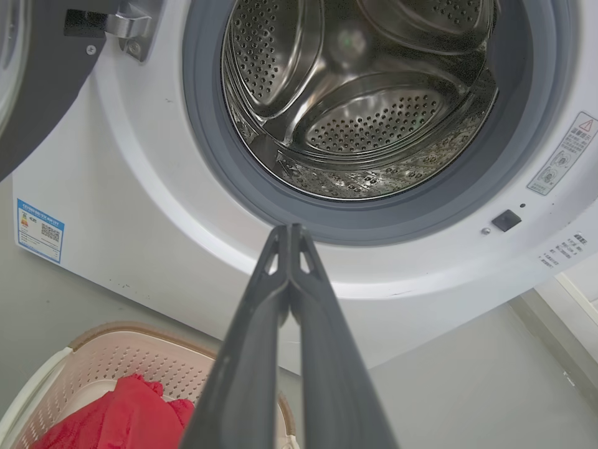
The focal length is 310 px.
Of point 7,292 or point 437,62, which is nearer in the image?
point 7,292

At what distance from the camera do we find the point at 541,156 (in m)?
0.29

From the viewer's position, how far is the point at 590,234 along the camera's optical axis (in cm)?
31.1

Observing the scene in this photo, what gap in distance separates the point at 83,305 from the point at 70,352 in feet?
0.66

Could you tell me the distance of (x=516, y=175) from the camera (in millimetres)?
304

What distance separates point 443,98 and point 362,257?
0.44 metres

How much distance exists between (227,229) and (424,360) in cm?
76.0

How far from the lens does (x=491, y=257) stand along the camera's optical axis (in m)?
0.36

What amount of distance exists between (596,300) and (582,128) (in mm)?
2165

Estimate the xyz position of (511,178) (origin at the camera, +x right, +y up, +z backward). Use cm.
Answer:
(21.3, 4.6, -30.6)

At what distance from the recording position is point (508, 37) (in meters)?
0.27

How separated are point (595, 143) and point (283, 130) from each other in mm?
558

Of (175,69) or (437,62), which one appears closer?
(175,69)

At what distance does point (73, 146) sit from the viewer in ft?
1.07

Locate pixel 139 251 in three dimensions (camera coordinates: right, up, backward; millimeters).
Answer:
(-222, -38, -423)

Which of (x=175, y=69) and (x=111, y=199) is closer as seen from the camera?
(x=175, y=69)

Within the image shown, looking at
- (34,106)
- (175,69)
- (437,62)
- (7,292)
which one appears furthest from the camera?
(437,62)

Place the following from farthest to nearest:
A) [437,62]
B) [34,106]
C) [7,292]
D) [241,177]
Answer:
[437,62], [7,292], [241,177], [34,106]

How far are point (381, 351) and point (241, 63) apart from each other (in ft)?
2.03

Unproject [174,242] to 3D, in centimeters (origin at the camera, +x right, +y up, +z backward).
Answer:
(-16.2, -2.3, -39.8)

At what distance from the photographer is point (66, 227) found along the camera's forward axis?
0.42 m

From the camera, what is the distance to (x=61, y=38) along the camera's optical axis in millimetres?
200

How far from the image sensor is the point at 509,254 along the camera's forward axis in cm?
34.8
